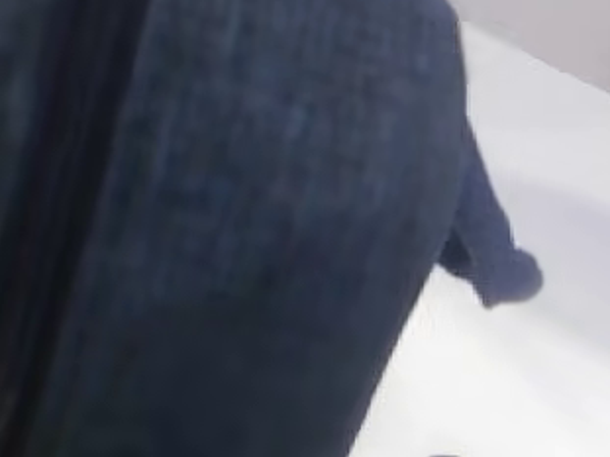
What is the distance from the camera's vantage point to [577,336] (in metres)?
0.400

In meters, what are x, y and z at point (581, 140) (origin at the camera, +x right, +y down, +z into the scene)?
(0.170, -0.054, 0.606)

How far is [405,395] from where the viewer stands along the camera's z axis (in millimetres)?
331

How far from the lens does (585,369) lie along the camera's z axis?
380 mm

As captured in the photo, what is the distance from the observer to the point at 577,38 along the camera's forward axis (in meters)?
0.744

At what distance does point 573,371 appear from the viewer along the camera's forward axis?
1.236 ft

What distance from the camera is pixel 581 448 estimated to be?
0.337 metres

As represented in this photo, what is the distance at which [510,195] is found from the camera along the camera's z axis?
50.3cm

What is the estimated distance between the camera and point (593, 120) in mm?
646

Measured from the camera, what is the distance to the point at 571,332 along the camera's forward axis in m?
0.402

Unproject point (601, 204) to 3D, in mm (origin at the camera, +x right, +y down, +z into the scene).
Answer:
(159, -12, 527)

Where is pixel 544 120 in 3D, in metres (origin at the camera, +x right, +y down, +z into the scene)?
(0.150, -0.068, 0.618)
